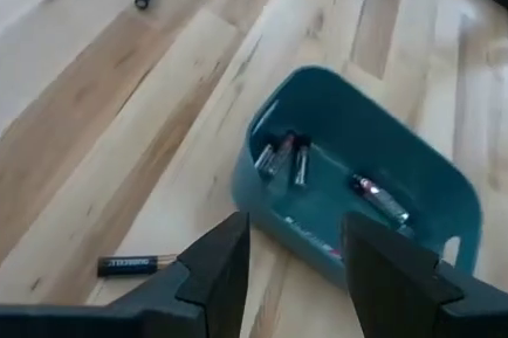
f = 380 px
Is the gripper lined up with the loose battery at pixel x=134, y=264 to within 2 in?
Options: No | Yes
No
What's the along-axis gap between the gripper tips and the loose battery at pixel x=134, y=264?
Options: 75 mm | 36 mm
75 mm
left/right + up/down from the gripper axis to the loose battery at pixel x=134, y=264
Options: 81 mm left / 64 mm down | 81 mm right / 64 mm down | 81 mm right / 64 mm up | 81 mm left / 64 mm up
81 mm left / 64 mm down
